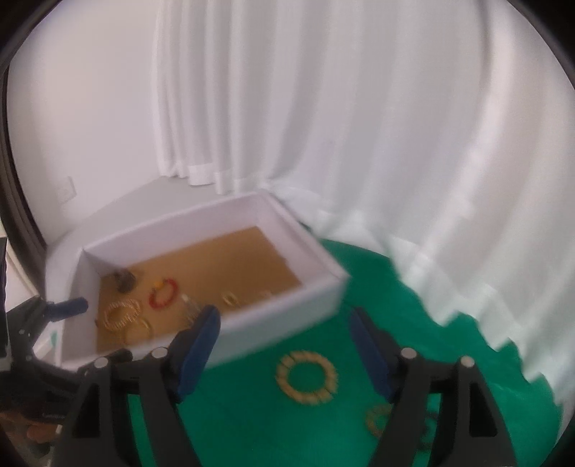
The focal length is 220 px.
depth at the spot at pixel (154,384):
5.3 cm.
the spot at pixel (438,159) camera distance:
30.1 cm.
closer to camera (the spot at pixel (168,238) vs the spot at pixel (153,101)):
The spot at pixel (168,238).
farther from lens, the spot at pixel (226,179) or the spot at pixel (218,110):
The spot at pixel (226,179).
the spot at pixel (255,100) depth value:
48.2 cm.
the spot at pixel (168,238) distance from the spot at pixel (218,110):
40.5 cm.
